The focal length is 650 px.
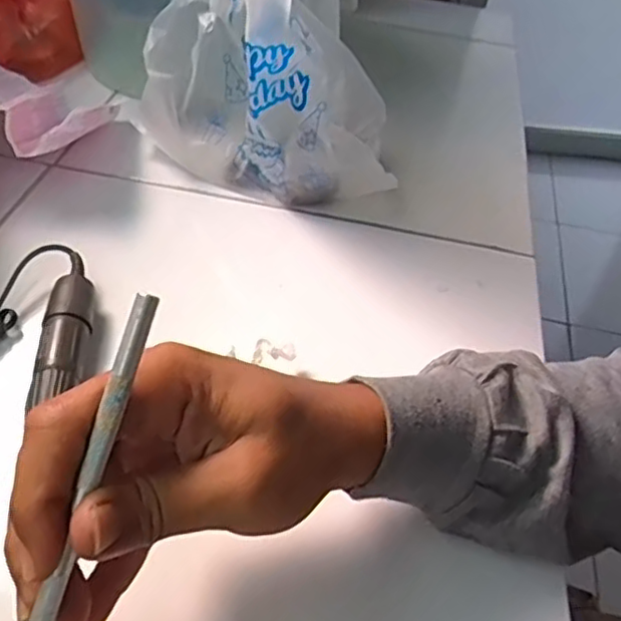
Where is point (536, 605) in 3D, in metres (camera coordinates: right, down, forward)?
(0.110, 0.144, 0.324)

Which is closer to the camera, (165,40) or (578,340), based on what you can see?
(165,40)

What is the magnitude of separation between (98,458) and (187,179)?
14.28 inches

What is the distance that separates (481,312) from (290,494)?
272mm

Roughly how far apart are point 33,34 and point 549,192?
66.66 inches

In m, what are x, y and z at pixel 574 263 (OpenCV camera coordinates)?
(0.717, -0.129, 1.773)

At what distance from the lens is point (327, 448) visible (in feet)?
0.855

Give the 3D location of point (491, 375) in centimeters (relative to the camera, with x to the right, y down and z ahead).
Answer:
(8.7, 3.1, 31.6)

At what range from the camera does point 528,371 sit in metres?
0.327

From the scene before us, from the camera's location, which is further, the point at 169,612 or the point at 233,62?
the point at 233,62

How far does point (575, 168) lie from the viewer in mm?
1897

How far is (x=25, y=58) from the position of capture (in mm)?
599

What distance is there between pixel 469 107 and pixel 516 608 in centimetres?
51.5

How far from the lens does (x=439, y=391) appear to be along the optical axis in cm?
30.2

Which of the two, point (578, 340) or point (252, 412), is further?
point (578, 340)

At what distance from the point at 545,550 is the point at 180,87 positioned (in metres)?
0.412

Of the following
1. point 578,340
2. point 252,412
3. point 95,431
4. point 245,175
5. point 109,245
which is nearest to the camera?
point 95,431

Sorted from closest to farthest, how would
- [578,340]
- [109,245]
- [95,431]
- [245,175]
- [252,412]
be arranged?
[95,431]
[252,412]
[109,245]
[245,175]
[578,340]

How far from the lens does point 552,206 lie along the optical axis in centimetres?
198.5

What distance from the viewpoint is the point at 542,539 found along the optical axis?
0.319 metres

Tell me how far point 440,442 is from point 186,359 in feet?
0.407

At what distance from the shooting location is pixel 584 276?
1.780 meters

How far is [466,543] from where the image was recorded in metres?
0.336
